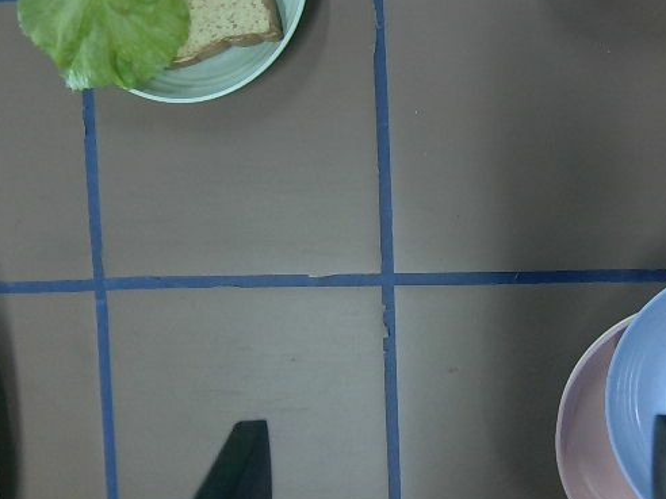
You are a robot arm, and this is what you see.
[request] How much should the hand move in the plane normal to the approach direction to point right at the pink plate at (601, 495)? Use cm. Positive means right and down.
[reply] (13.3, 19.9)
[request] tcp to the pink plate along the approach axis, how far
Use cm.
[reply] 30.0
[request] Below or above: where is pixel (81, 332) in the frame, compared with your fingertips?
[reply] above
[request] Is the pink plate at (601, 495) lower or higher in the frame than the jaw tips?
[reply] lower
